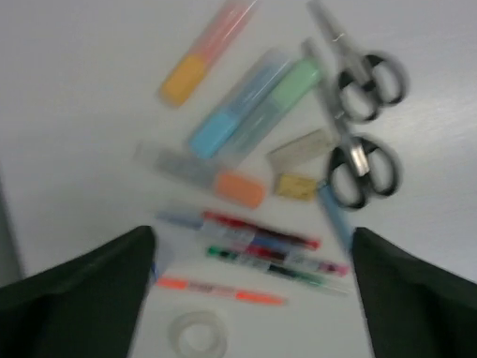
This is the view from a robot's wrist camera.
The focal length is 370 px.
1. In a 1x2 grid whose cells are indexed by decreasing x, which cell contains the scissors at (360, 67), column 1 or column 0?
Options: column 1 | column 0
column 0
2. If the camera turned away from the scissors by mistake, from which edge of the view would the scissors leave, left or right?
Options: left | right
right
